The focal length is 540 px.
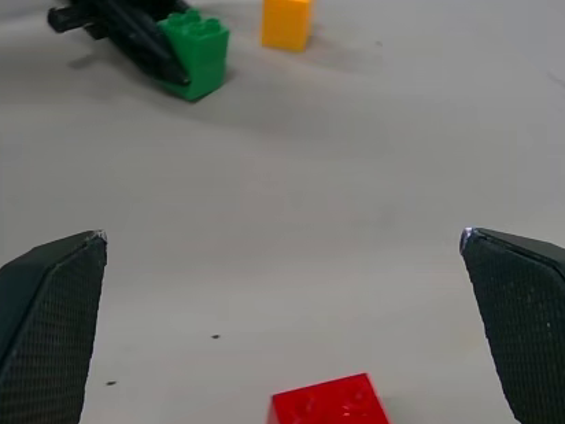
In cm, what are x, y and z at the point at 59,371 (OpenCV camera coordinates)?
(-3.1, 2.2, 7.4)

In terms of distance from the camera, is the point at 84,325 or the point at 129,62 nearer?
the point at 84,325

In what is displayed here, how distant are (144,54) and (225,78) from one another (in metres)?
0.054

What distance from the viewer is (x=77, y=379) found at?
0.082 metres

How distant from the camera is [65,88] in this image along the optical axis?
0.310 meters

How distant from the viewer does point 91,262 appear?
0.290 feet

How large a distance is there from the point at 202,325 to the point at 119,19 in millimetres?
189

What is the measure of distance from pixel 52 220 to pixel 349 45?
23.9 centimetres

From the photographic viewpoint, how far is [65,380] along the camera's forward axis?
77 mm

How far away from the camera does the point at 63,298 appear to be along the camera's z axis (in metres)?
0.076

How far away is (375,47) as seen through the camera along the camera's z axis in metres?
0.384

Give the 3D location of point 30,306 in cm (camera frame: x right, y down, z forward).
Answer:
(-3.1, 1.2, 6.6)

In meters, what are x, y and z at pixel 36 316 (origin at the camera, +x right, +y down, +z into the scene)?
(-0.031, 0.013, 0.066)

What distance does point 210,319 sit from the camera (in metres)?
0.212

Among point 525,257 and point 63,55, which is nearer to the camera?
point 525,257

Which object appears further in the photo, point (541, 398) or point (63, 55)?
point (63, 55)

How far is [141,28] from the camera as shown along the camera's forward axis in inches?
11.85

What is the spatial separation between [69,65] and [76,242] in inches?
11.00

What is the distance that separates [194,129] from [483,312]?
0.722ft

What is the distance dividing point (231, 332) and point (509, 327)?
0.133 meters

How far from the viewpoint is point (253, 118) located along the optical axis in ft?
1.010
